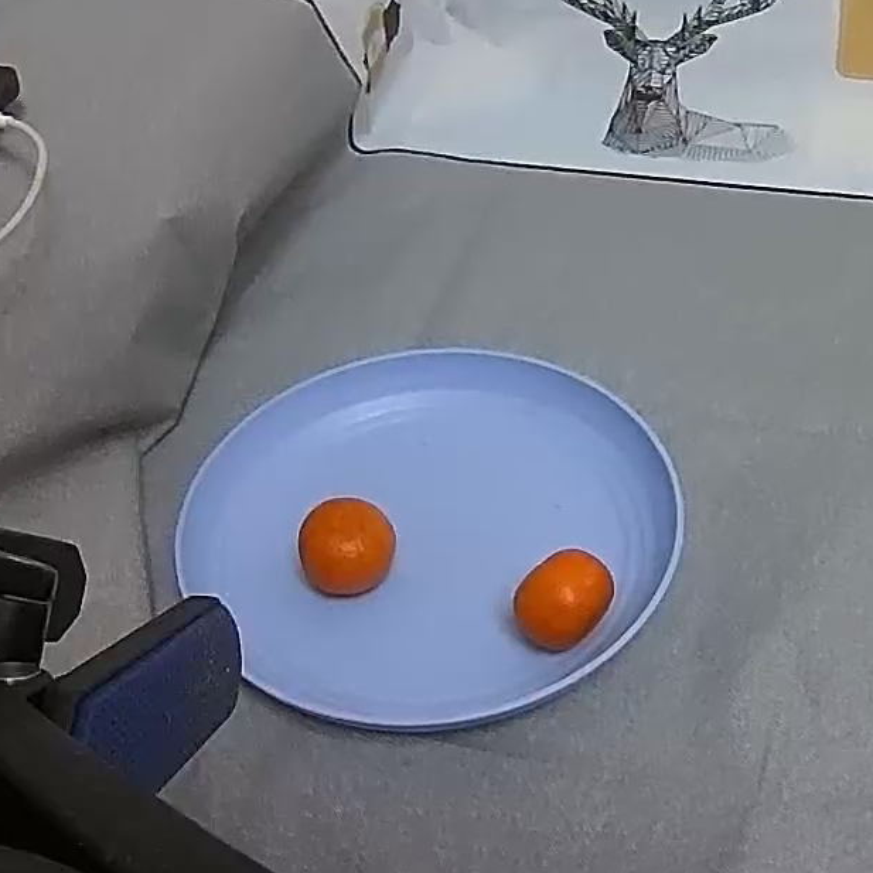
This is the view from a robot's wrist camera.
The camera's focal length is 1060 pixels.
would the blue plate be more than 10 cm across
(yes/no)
Yes
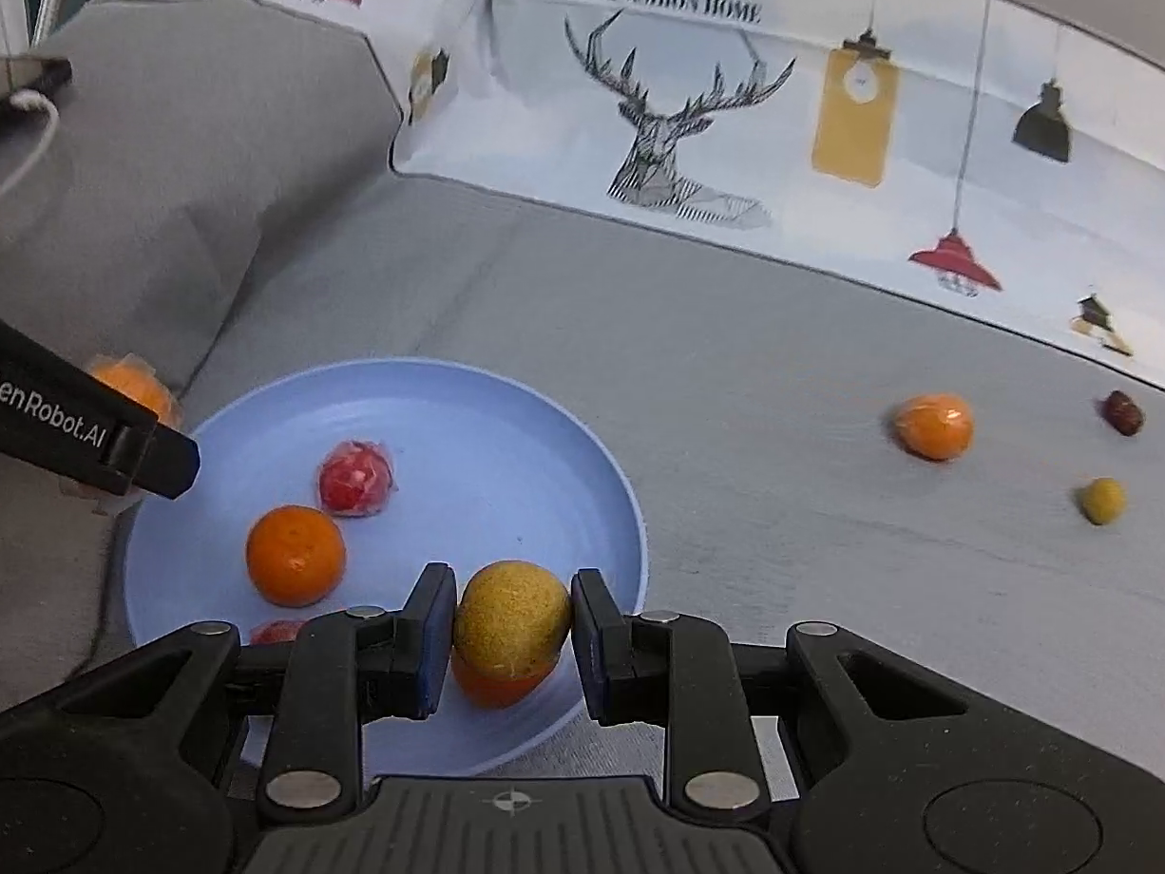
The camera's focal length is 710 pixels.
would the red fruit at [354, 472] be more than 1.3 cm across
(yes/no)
Yes
